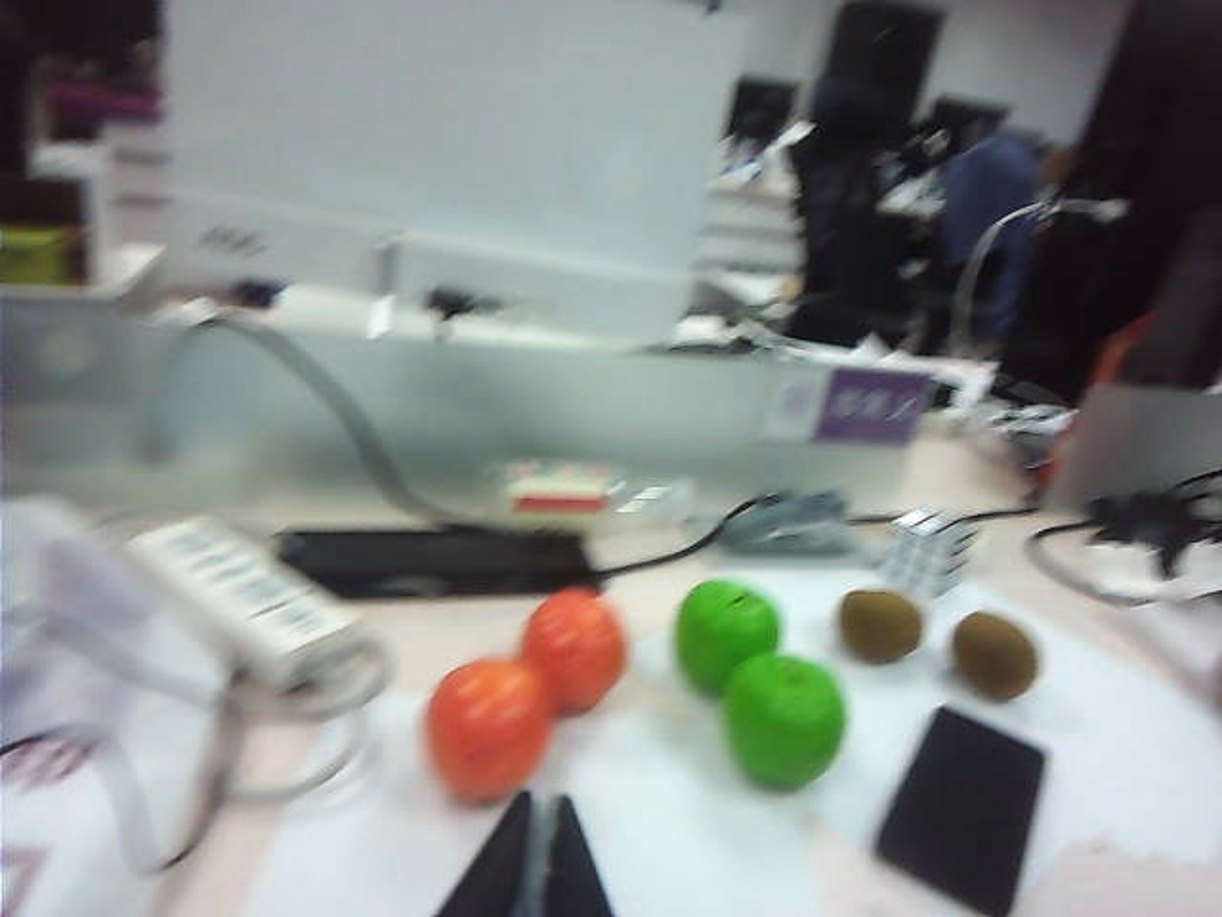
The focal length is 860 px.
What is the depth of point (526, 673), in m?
0.505
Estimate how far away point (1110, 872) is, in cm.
52.8
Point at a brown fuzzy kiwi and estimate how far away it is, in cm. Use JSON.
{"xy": [881, 621], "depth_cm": 67.3}
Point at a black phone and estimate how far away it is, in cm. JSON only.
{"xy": [957, 826], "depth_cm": 52.9}
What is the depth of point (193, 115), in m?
0.833
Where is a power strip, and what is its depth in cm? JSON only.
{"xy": [287, 629], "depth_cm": 55.0}
